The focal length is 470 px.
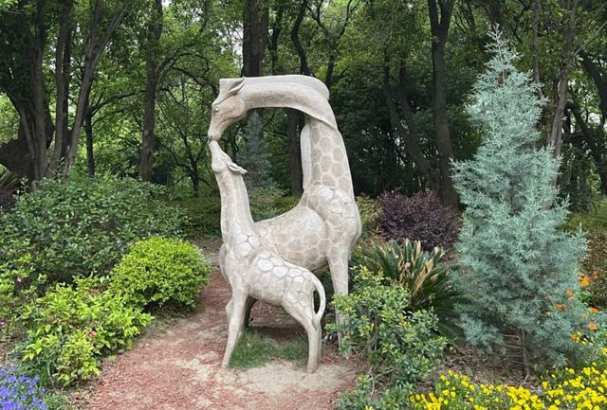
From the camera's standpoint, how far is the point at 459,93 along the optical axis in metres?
15.8

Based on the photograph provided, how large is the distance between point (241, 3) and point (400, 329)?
10.5m

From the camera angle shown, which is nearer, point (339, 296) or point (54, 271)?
point (339, 296)

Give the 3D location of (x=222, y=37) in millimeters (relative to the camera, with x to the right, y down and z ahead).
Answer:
(-2564, -5307, 14875)

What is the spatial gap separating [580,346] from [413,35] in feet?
33.0

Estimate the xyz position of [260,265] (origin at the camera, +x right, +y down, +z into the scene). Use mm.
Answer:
(-422, 594, 4605)

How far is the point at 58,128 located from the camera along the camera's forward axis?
35.1ft

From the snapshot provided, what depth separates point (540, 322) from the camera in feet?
13.9

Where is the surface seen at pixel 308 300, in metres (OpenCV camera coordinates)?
(0.05, 0.92, 4.50)

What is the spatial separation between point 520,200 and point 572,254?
0.66 metres

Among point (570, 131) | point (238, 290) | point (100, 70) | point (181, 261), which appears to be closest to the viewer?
point (238, 290)

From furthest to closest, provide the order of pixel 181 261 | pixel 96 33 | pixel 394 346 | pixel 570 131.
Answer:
pixel 570 131, pixel 96 33, pixel 181 261, pixel 394 346

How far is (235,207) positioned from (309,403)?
1.99 m

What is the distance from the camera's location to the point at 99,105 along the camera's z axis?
1602cm

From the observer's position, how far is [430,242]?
29.4 ft

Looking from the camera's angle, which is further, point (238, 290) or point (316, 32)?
point (316, 32)

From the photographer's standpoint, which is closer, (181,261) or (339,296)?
(339,296)

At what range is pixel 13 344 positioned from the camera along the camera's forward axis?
511 centimetres

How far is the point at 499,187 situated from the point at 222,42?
12119 mm

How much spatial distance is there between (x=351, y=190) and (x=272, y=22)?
1194 cm

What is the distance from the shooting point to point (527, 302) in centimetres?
423

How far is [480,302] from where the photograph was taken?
14.5ft

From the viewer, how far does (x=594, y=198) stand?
53.9 ft
